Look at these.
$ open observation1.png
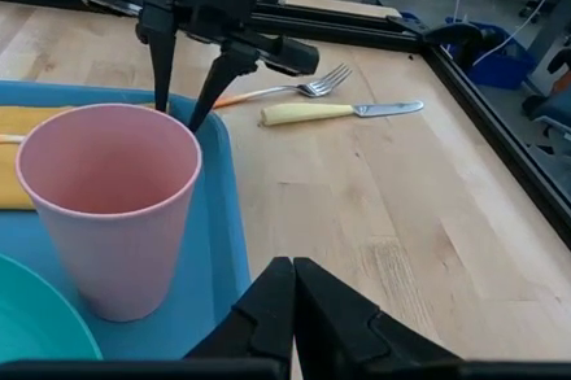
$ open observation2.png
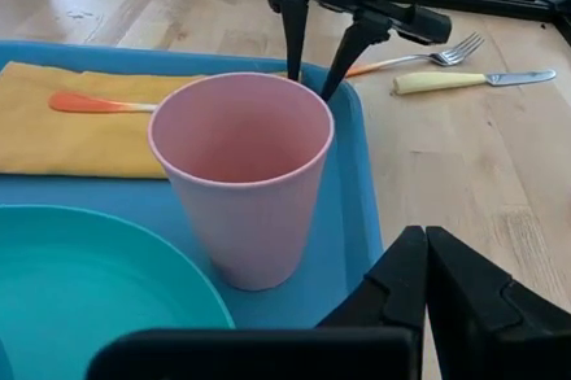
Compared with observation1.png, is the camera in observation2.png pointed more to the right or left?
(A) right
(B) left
B
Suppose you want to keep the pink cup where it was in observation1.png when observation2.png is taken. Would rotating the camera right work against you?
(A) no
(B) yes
A
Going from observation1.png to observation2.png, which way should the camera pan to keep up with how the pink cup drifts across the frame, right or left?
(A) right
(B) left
A
